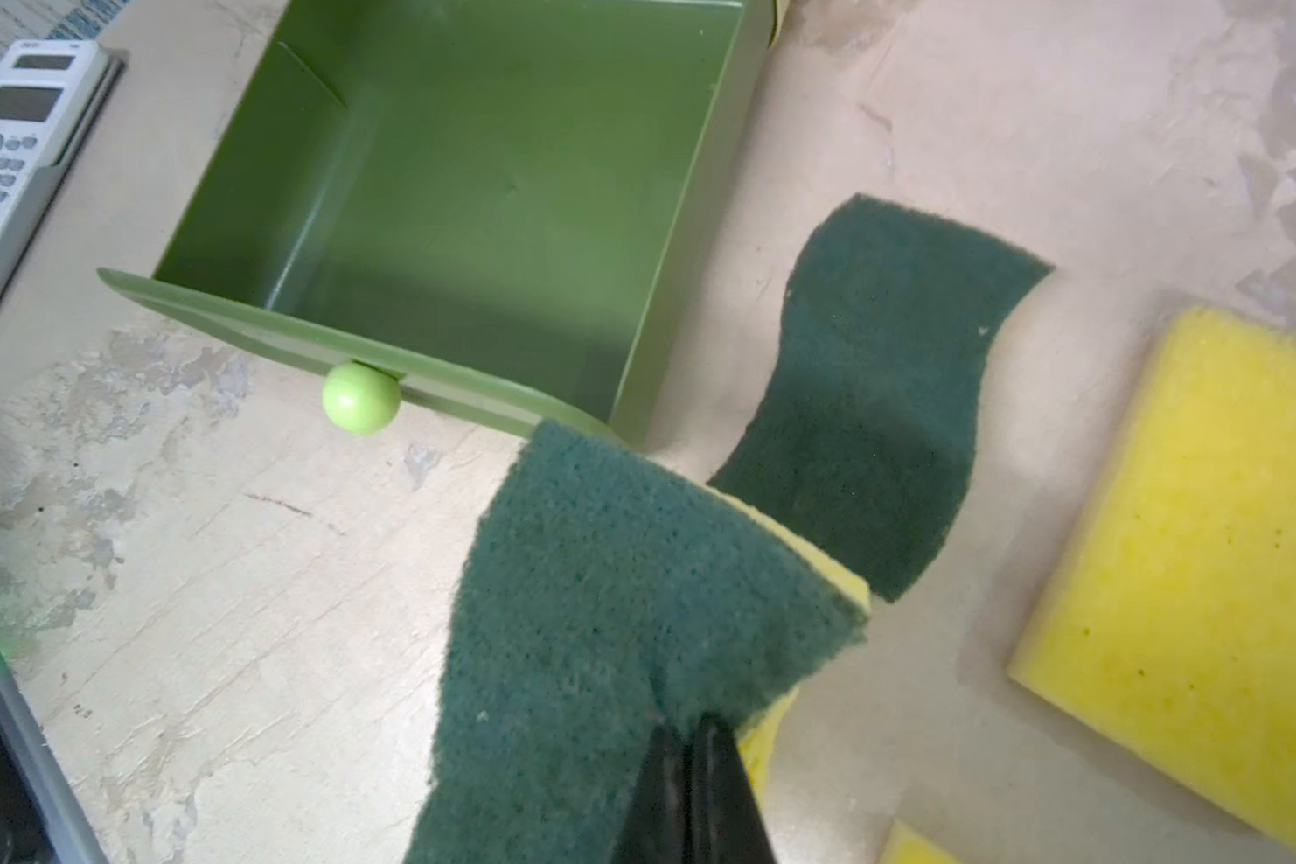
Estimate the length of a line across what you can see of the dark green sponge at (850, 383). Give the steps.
True size ≈ 6.2 cm
Opposite edges: (778, 355), (974, 431)
Apparent size = √((974 − 778)² + (431 − 355)²) = 210 px
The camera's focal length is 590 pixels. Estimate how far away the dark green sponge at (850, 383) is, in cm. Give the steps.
Distance = focal length × true size / apparent size = 590 × 6.2 / 210 = 17.4 cm
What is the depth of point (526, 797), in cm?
10.2
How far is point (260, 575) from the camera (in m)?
0.24
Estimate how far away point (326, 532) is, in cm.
23.8
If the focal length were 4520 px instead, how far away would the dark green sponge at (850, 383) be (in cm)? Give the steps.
Distance = focal length × true size / apparent size = 4520 × 6.2 / 210 = 133.4 cm
